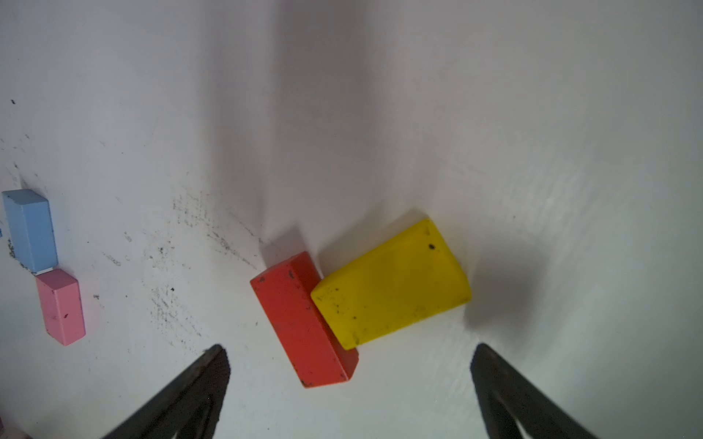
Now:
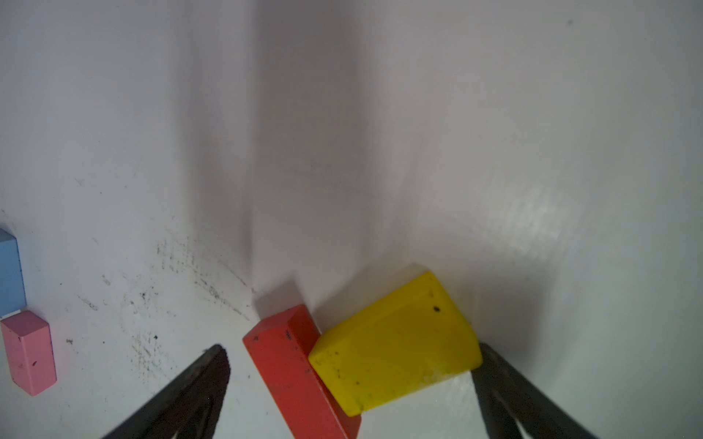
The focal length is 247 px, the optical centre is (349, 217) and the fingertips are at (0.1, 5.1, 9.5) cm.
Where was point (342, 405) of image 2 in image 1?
[340, 339]
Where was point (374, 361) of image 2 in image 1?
[370, 296]
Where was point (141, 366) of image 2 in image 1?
[160, 317]
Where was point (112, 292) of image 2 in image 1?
[133, 248]
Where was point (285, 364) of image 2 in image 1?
[289, 302]
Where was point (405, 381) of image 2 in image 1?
[399, 316]
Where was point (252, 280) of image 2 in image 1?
[259, 230]
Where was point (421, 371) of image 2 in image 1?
[414, 307]
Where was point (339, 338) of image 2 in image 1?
[339, 275]
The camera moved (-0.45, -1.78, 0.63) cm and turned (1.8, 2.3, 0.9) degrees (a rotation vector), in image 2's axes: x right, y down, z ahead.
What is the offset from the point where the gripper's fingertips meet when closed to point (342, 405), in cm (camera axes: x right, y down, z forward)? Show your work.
In image 1: (340, 339)
Lens distortion: small
With the camera's turn undone = (340, 339) rotated by (-1.8, -2.3, -0.9) degrees = (332, 349)
Shift in y = 349 - 405 = -56 px
Pixels from centre = 349 - 217 = 132 px
Depth = (focal length * move down - pixels from centre * move ahead) / shift = (247 * (-1.78) - 132 * 0.63) / (-56) = (-439.66 - 83.16) / (-56) = -522.82 / (-56) = 9.3 cm
Right of the camera: about -0.2 cm
Down from the camera: about 6.7 cm
Offset = (right, down, depth) - fingertips = (-0.2, 6.7, 9.3) - (0.1, 5.1, 9.5) = (-0.3, 1.6, -0.2) cm
Between the fingers? maybe
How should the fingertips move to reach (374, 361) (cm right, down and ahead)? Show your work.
In image 1: (370, 296)
Lens distortion: small
With the camera's turn undone = (370, 296) rotated by (-1.8, -2.3, -0.9) degrees = (362, 304)
Shift in y = 304 - 361 = -57 px
Pixels from centre = 304 - 217 = 87 px
Depth = (focal length * move down - pixels from centre * move ahead) / shift = (247 * (-1.78) - 87 * 0.63) / (-57) = (-439.66 - 54.81) / (-57) = -494.47 / (-57) = 8.7 cm
Right of the camera: about 0.9 cm
Down from the camera: about 4.8 cm
Offset = (right, down, depth) - fingertips = (0.9, 4.8, 8.7) - (0.1, 5.1, 9.5) = (0.8, -0.3, -0.8) cm
Between the fingers? yes
